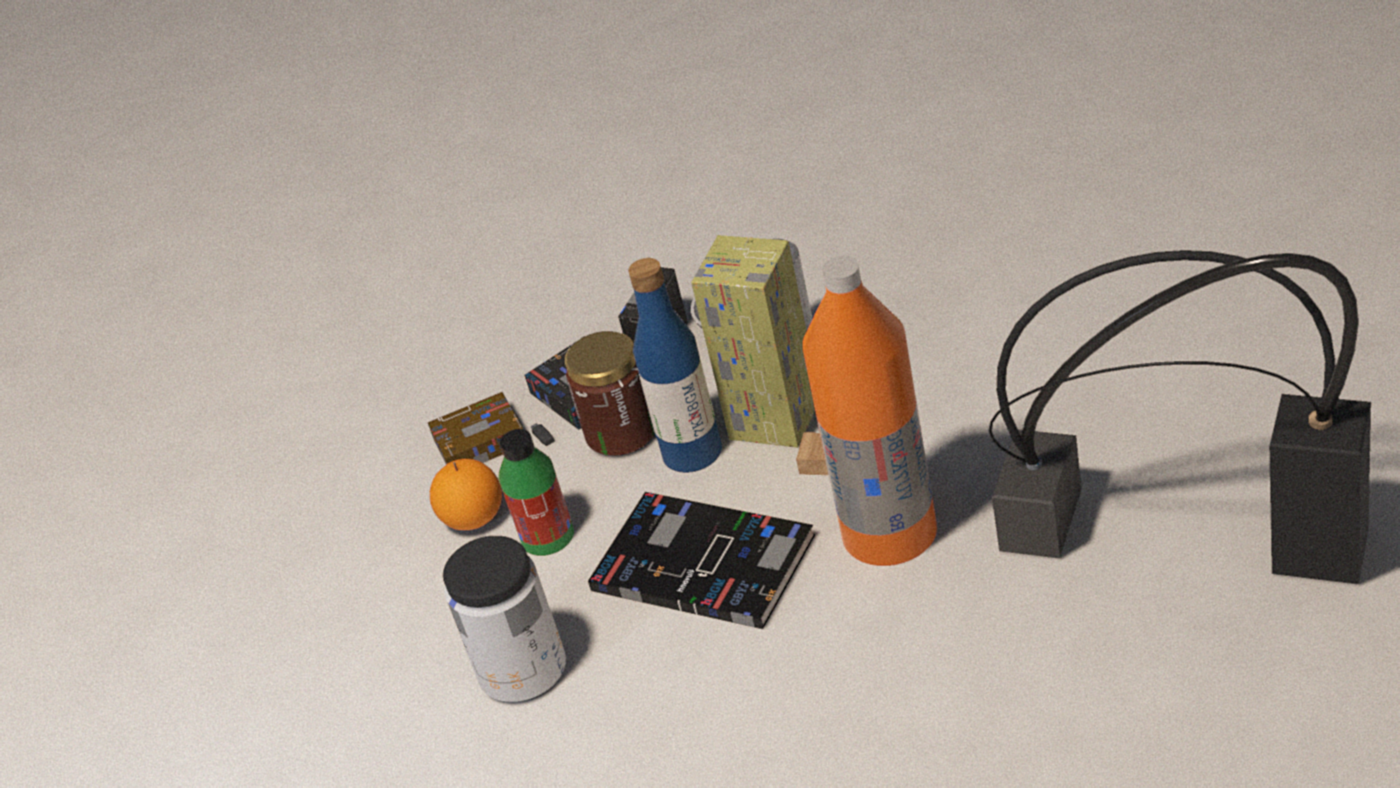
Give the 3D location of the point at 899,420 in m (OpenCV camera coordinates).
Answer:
(0.171, 0.023, 1.821)

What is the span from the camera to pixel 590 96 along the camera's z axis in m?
2.614

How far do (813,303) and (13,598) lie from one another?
2.829ft

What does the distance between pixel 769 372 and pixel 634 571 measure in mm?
228

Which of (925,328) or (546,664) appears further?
(925,328)

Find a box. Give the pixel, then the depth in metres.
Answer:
[755,339], 1.983 metres

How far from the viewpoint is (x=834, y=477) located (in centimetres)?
187.9

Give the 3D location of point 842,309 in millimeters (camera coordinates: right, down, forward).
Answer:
(118, -70, 1762)

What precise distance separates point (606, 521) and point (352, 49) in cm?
103.4

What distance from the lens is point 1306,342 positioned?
204.1 cm

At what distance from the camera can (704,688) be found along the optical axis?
6.082 ft

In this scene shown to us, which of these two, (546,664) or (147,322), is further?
(147,322)

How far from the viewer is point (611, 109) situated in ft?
8.472

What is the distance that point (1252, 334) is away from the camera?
206.4cm

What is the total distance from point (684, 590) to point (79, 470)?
0.724 m

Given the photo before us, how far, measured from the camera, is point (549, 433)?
213.8cm

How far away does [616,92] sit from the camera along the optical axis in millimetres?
2609
